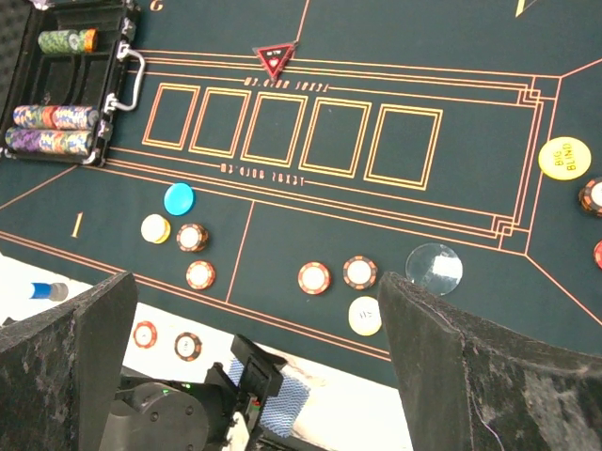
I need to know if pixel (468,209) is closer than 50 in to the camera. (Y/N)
Y.
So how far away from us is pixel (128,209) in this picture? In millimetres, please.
640 mm.
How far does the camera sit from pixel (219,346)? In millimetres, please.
559 mm.
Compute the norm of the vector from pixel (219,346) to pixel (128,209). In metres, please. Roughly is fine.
0.27 m.
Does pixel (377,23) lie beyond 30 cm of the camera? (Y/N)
Y.
